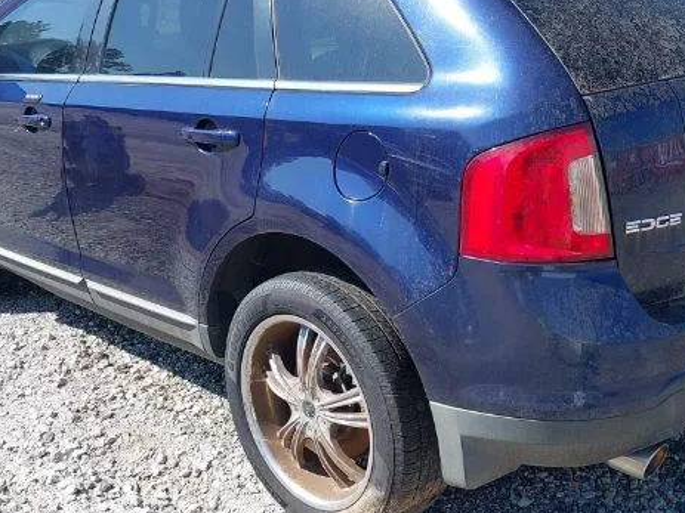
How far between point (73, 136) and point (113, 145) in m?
0.30

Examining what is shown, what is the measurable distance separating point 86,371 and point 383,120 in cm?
224

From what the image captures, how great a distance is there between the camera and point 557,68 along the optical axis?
2.54 metres

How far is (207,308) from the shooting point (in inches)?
133

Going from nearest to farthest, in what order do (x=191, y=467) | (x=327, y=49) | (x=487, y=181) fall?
(x=487, y=181), (x=327, y=49), (x=191, y=467)

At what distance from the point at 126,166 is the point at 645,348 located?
1.93 metres

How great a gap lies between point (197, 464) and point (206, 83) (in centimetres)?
136

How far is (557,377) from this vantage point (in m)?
2.50

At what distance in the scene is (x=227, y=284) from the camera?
3356mm

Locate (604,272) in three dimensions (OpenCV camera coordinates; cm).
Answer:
(66, 4, 251)

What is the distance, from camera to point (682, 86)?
2703 mm

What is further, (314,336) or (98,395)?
(98,395)

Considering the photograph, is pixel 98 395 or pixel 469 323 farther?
pixel 98 395

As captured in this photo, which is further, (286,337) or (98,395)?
(98,395)

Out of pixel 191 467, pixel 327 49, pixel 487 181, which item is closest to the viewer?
pixel 487 181

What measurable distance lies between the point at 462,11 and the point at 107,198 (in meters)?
1.62

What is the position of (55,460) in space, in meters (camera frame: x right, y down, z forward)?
(-1.05, 0.74, 3.62)

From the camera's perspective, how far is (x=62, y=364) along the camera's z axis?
4.43 meters

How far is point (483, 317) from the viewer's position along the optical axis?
2523 mm

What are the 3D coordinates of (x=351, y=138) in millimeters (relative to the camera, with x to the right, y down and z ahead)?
(25, -330, 2767)

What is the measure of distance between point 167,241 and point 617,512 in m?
1.75

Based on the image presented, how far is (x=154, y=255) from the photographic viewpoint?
354cm

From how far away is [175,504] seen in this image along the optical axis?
3.34 m
